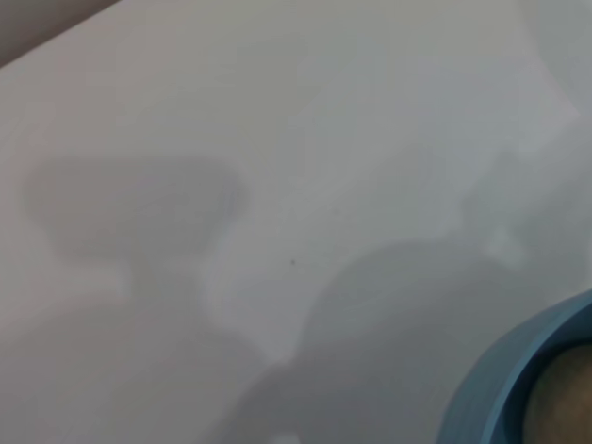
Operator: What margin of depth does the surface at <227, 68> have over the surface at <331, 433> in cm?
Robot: roughly 6.0 cm
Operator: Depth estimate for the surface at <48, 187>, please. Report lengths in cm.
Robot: roughly 28.7 cm
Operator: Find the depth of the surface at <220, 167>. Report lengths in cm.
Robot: roughly 30.4 cm
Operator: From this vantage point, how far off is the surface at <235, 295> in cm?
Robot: roughly 28.1 cm
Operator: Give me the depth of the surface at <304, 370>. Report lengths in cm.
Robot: roughly 27.4 cm
